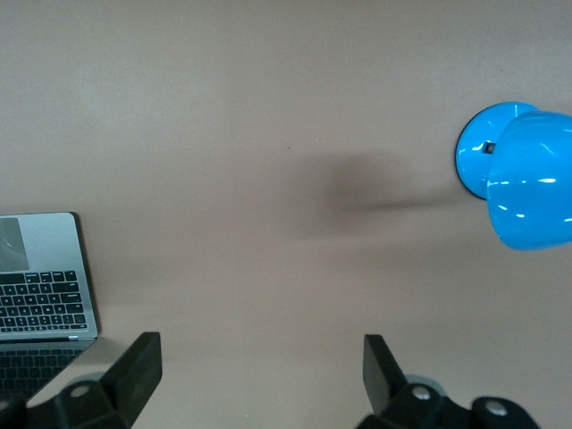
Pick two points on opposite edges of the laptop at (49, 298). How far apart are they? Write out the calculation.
Physical size ≈ 23.4 cm
Edge pixels: (49, 214), (49, 382)
Size in pixels = 382 − 214 = 168 px
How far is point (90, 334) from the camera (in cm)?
55.7
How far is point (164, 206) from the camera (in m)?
0.517
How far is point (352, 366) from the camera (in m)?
0.579
